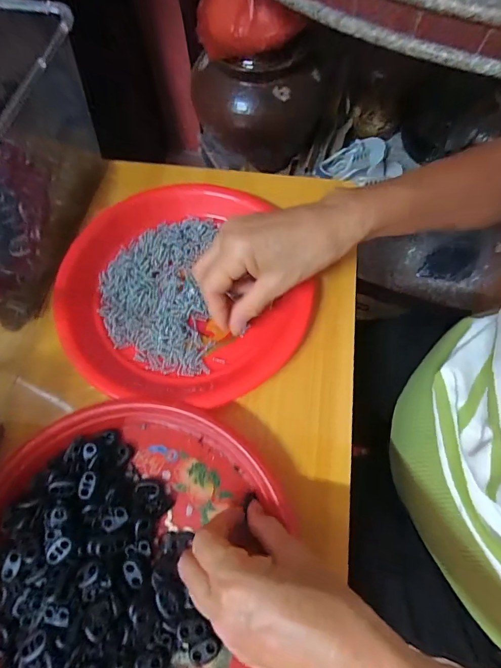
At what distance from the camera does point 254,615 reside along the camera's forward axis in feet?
0.648

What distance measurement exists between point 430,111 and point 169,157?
28.02 inches

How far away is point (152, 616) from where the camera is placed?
0.842 feet

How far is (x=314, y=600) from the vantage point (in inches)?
7.83

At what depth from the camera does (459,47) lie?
1.407 feet

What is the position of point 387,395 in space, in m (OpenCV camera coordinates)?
(0.172, 0.078, 0.469)

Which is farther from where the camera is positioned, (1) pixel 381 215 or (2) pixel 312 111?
(2) pixel 312 111

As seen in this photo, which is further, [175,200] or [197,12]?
[197,12]

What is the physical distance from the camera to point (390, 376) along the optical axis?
0.474m

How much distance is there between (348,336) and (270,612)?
22.2 cm

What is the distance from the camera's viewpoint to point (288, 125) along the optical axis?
3.066 ft

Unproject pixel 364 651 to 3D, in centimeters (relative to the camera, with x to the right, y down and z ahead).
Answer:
(5.7, 15.8, 18.7)

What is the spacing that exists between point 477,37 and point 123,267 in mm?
460

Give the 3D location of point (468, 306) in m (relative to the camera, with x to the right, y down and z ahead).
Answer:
(0.501, -0.062, 0.860)

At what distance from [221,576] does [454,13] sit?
570mm

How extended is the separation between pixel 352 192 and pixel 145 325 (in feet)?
0.694

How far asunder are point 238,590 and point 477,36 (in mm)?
571

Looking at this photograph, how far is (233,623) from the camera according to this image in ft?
0.660

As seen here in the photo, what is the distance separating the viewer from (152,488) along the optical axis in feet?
0.968

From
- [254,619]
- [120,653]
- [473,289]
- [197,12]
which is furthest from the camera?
[473,289]

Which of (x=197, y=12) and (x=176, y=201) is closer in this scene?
(x=176, y=201)

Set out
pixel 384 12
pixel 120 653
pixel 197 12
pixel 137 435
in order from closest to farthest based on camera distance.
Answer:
pixel 120 653 → pixel 137 435 → pixel 384 12 → pixel 197 12

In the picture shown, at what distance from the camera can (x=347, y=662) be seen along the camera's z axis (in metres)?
0.186
